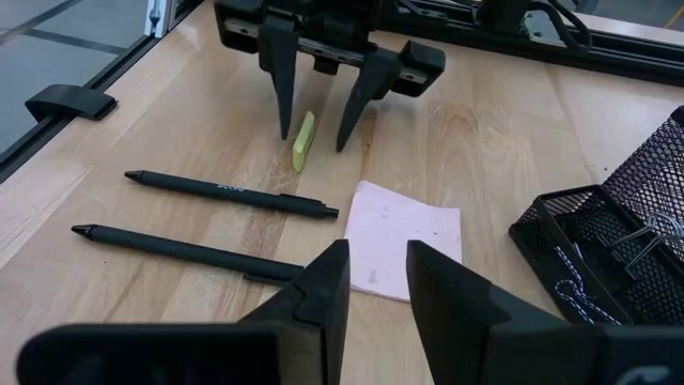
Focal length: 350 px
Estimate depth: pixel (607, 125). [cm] 34.0 centimeters
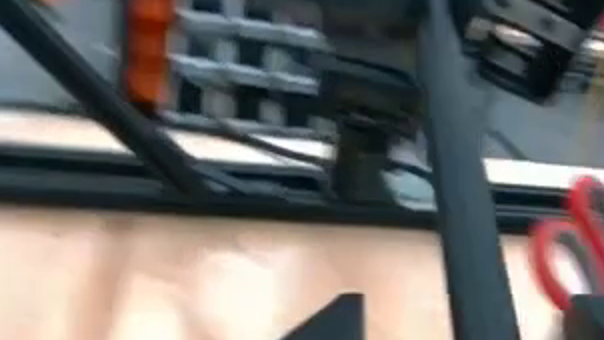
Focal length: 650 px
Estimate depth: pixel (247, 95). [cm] 208.5 centimeters
